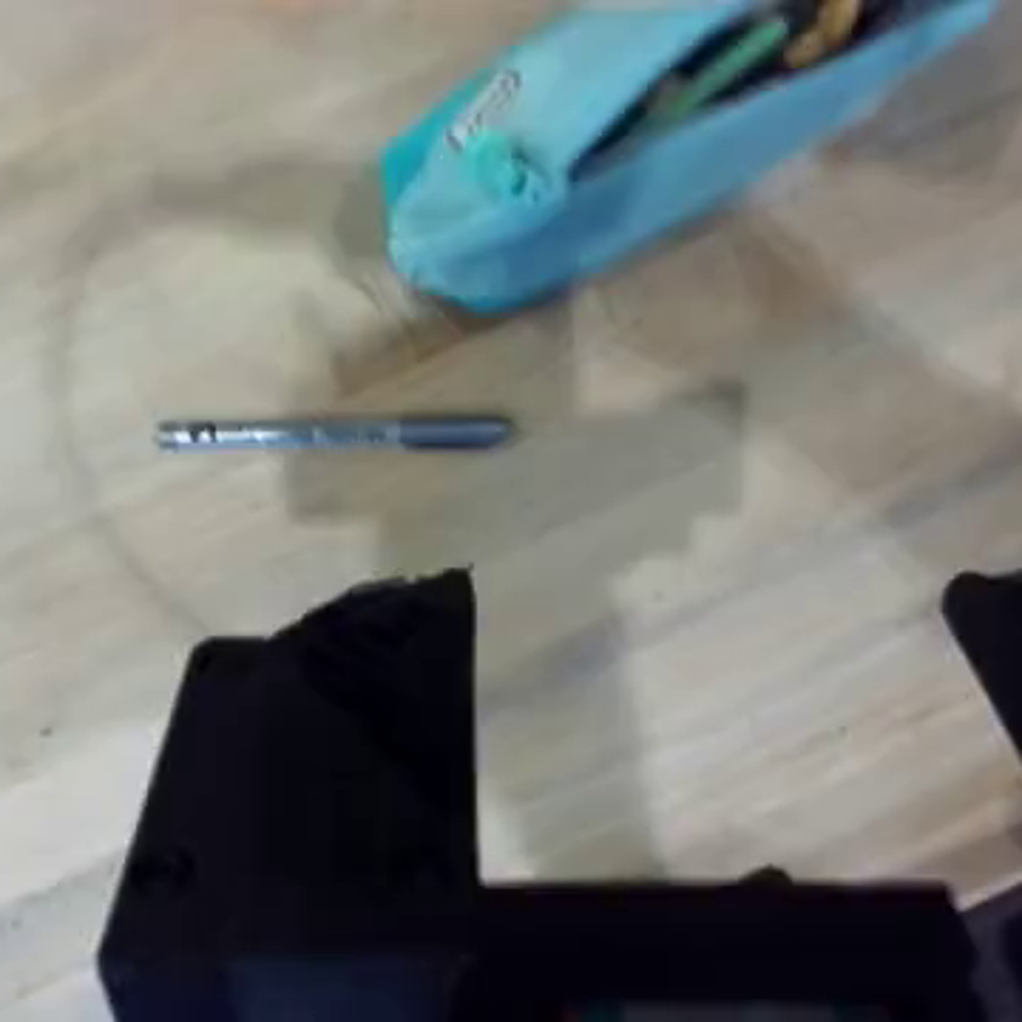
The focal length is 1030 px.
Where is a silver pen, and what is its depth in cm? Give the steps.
Location: (404, 430)
Endpoints: (157, 432), (512, 432)
Apparent span = 512 − 157 = 355 px
Real span ≈ 14.5 cm
Depth = focal length × real span / apparent span = 1030 × 14.5 / 355 = 42.1 cm
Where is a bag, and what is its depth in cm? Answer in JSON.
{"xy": [555, 166], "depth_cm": 32.9}
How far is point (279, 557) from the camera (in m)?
0.439
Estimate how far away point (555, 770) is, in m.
0.473
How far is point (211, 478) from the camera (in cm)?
42.9
